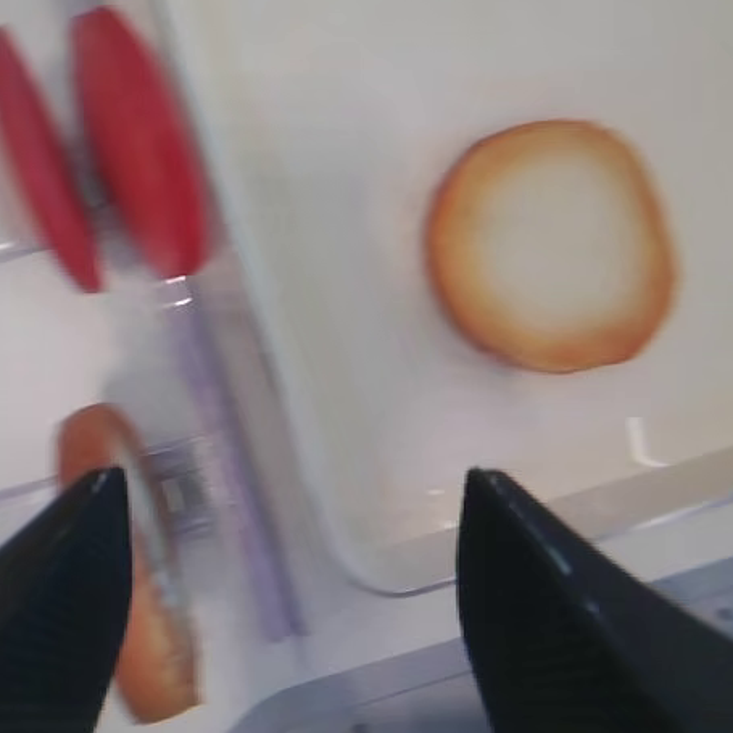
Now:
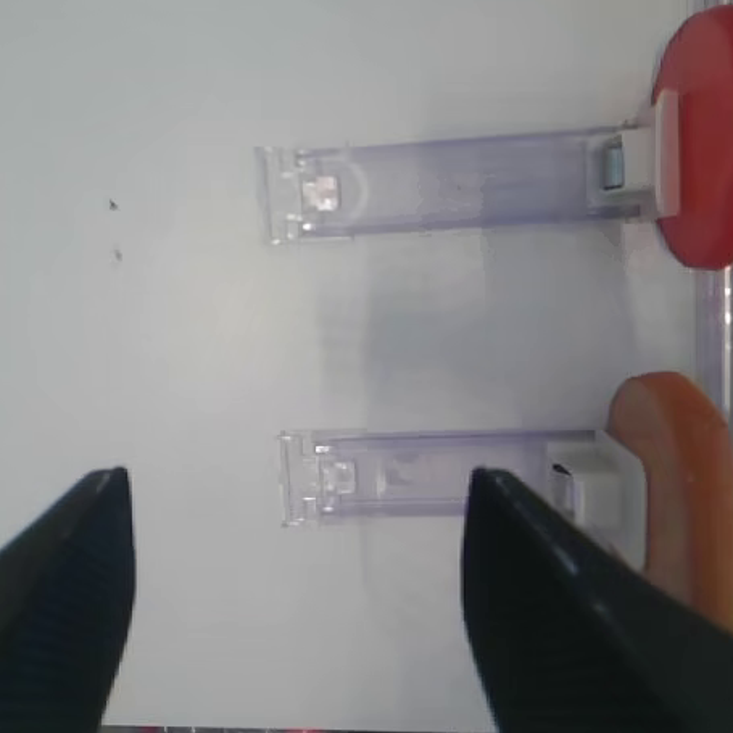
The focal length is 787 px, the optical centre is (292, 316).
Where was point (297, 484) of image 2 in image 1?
out of view
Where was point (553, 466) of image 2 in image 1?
hidden
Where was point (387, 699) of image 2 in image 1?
out of view
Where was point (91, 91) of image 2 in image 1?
out of view
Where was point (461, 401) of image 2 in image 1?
out of view
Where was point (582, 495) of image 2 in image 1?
hidden
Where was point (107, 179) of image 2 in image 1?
out of view
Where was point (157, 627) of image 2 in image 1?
out of view
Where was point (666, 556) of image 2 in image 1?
hidden
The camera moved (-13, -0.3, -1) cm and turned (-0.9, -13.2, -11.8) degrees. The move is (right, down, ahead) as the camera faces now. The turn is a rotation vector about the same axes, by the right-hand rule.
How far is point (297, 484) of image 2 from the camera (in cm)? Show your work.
Match in image 1: out of view, so can't triangulate
Depth ≈ 33.0 cm
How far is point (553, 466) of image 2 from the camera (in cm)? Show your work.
Match in image 1: hidden, so can't triangulate
Depth ≈ 30.2 cm
